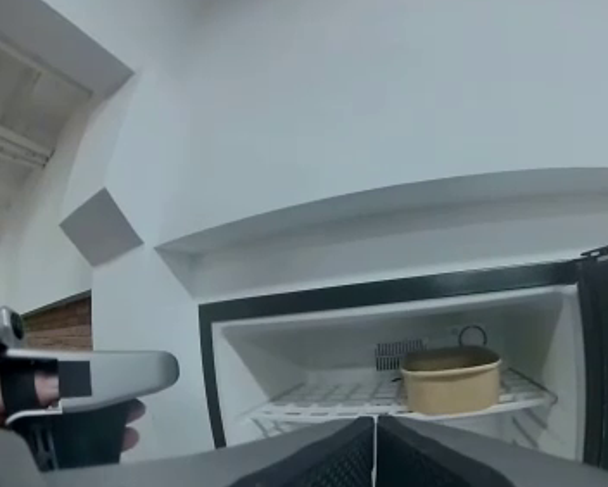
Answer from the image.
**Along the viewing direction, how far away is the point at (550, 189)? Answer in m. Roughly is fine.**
0.49 m.

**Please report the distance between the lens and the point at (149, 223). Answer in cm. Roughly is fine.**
84 cm.

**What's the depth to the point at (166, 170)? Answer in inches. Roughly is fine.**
36 in.

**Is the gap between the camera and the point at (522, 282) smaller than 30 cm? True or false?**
True.

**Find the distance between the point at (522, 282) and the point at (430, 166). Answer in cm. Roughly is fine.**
41 cm.

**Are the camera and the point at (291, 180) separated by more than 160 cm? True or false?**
False.

